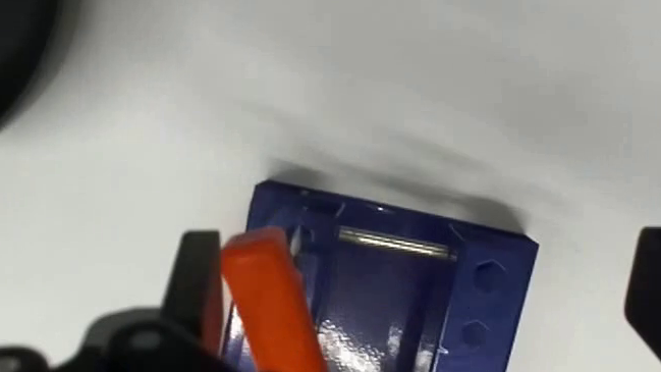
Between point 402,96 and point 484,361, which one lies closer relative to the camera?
point 484,361

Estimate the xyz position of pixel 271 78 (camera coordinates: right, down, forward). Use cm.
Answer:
(-3.0, -5.4, 38.2)

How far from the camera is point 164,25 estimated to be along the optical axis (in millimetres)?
387

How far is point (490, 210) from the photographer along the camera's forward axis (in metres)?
0.370

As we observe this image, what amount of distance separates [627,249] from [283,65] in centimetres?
19.2

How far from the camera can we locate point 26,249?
1.293 feet

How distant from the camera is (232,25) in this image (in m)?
0.384

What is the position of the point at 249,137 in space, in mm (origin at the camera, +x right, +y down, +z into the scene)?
(-42, -25, 383)

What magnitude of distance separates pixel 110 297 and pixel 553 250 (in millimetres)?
228

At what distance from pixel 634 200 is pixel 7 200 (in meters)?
0.320

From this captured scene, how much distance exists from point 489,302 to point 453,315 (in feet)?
0.057

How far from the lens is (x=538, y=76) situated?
0.369 metres

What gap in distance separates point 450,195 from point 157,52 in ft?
0.546

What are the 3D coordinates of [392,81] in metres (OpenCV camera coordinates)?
(0.031, -0.052, 0.376)

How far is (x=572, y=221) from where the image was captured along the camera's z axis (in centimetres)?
36.7

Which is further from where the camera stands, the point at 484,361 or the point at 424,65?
the point at 424,65

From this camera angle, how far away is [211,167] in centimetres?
38.5

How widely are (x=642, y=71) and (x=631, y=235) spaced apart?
0.078 m

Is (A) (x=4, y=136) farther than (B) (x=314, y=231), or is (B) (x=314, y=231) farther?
(A) (x=4, y=136)

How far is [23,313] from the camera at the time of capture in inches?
15.51

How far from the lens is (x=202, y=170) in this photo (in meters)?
0.385
